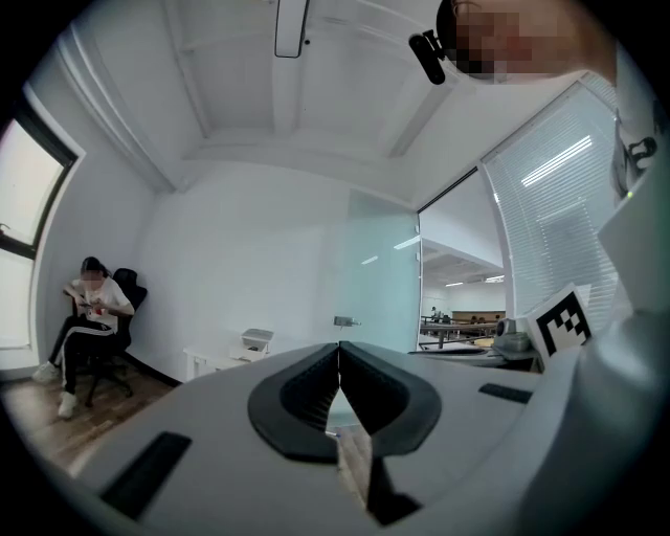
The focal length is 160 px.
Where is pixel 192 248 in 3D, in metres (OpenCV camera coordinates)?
(-1.369, -0.179, 1.191)

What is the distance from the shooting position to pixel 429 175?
1538 millimetres

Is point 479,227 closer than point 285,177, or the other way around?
point 285,177

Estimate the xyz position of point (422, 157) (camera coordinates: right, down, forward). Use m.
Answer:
(1.130, -1.444, 1.673)

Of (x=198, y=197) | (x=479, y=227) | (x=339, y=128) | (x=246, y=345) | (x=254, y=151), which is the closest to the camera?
(x=246, y=345)

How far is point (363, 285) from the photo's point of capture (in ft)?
4.712

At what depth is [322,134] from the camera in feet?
6.198

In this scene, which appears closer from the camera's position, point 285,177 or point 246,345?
point 246,345

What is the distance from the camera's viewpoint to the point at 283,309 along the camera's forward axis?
4.252ft

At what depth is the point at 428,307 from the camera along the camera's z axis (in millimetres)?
6638

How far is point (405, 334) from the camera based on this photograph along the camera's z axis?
1.446 meters

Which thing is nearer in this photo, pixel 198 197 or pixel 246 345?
pixel 246 345

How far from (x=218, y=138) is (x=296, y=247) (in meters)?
2.094

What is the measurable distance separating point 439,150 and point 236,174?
7.540 ft

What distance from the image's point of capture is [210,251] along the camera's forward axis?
123.4 cm

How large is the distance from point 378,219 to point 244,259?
136.6 centimetres

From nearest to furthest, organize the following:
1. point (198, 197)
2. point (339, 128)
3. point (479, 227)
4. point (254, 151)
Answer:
point (198, 197)
point (254, 151)
point (339, 128)
point (479, 227)

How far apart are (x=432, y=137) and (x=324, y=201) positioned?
1634 mm

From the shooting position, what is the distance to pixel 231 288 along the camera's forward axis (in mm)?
1227

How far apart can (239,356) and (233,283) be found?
2.463ft

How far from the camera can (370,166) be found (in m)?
2.020

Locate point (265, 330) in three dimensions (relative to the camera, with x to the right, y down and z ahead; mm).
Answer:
(-557, 496, 1136)

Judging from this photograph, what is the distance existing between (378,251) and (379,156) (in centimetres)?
164.5
